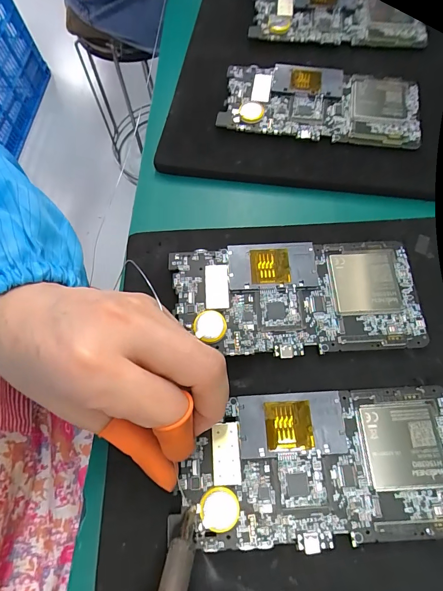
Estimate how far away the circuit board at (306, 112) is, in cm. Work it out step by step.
Endpoints: (226, 97), (418, 114)
True span ≈ 15.2 cm
Apparent span = √((418 − 226)² + (114 − 97)²) = 193 px
Focal length ≈ 340 px
Distance from the camera = focal length × true span ÷ apparent span = 340 × 15.2 ÷ 193 = 26.8 cm
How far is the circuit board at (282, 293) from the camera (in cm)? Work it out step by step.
Endpoints: (175, 306), (417, 295)
True span ≈ 15.4 cm
Apparent span = √((417 − 175)² + (306 − 295)²) = 242 px
Distance from the camera = focal length × true span ÷ apparent span = 340 × 15.4 ÷ 242 = 21.6 cm
